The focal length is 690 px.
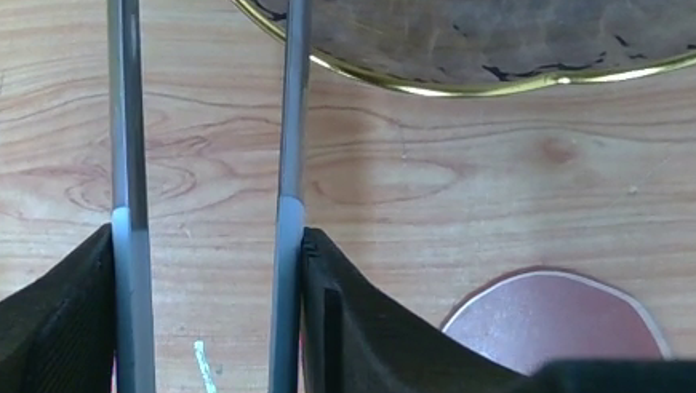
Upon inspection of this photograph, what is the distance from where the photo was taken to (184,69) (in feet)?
0.73

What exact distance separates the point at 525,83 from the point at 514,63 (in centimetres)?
1.1

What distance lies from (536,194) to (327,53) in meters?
0.08

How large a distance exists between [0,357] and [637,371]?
0.214 feet

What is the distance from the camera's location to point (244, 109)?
8.77 inches

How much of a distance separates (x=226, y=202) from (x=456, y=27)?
91 millimetres

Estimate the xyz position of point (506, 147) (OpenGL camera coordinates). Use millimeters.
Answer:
(48, 16, -223)

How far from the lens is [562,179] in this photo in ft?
0.74

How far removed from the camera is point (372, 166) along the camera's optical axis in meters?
0.23

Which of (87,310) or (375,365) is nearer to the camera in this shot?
(375,365)

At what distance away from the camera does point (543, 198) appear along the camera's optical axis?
0.23 metres

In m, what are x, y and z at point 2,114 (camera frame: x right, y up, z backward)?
(-0.120, 0.029, -0.224)

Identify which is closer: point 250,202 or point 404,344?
point 404,344

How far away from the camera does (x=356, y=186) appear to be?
0.23 meters

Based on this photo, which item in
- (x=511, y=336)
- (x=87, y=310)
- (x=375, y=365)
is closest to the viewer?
(x=375, y=365)

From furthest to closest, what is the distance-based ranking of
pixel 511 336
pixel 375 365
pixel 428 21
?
pixel 511 336, pixel 428 21, pixel 375 365

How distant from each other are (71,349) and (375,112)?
148mm

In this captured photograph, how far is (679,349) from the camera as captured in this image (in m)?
0.23

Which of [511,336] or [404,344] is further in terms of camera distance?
[511,336]

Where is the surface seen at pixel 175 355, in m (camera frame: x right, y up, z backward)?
(-0.060, -0.055, -0.235)

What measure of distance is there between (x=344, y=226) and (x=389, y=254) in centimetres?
1.7

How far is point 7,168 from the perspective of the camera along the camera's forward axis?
22.7 cm

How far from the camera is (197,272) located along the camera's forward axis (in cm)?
23.1
